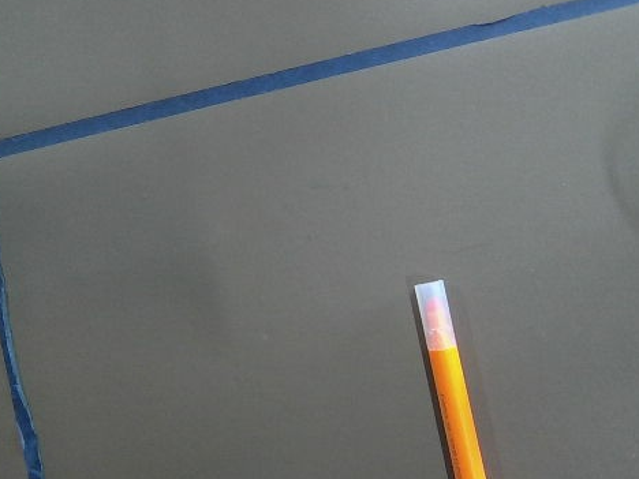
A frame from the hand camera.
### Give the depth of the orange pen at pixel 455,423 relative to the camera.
329 mm

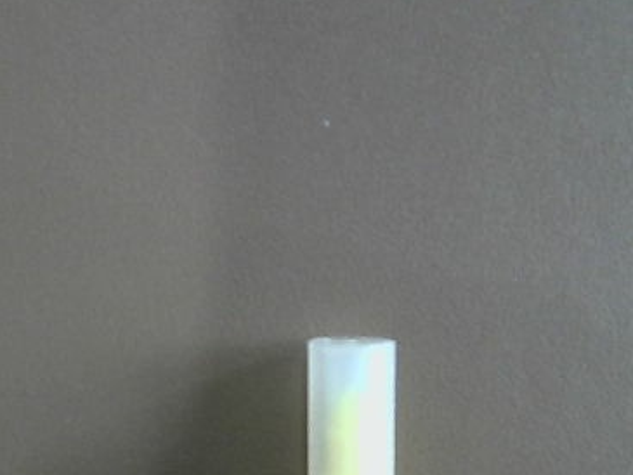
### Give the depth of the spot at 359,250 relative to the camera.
153 mm

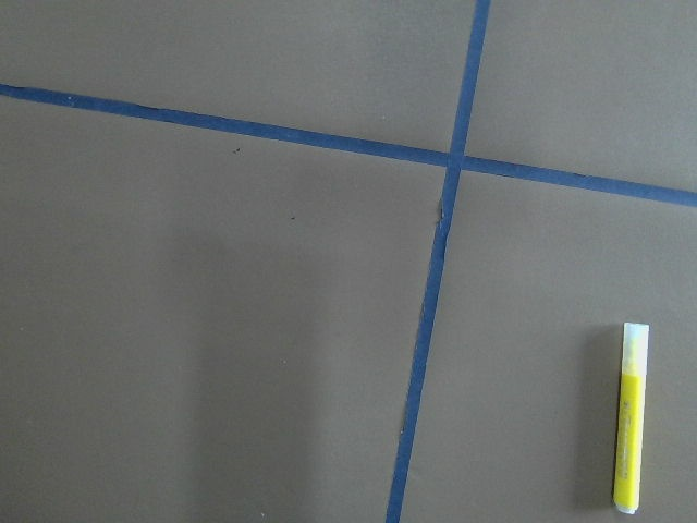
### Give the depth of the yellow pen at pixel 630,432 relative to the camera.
357 mm

